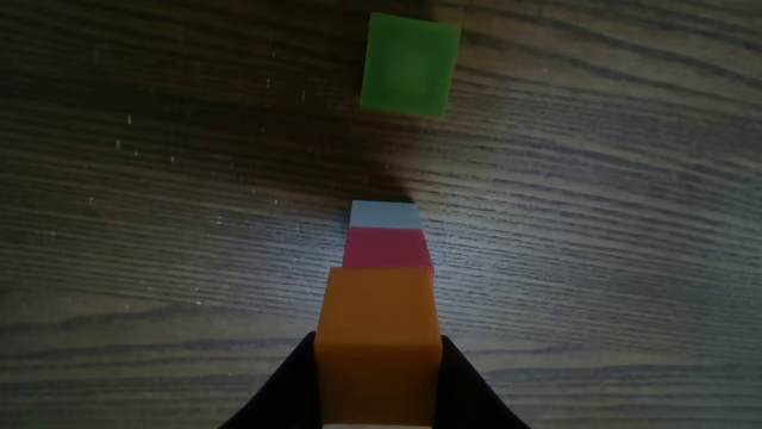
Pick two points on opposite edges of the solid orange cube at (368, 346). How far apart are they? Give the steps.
True span ≈ 2.6 cm
Endpoints: (314, 346), (441, 346)
Span in pixels = 441 − 314 = 127 px
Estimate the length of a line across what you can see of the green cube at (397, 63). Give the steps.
True span ≈ 2.5 cm
Endpoints: (366, 60), (453, 70)
Span in pixels = √((453 − 366)² + (70 − 60)²) = 88 px
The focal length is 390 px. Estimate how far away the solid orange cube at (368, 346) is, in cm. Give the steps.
Distance from the camera = focal length × true span / span in pixels = 390 × 2.6 / 127 = 8.0 cm
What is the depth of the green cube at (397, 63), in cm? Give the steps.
Distance from the camera = focal length × true span / span in pixels = 390 × 2.5 / 88 = 11.1 cm
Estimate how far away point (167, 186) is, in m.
0.152
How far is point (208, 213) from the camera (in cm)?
15.6
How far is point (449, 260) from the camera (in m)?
0.166
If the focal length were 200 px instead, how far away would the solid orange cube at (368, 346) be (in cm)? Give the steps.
Distance from the camera = focal length × true span / span in pixels = 200 × 2.6 / 127 = 4.1 cm
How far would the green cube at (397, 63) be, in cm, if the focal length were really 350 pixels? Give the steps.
Distance from the camera = focal length × true span / span in pixels = 350 × 2.5 / 88 = 9.9 cm
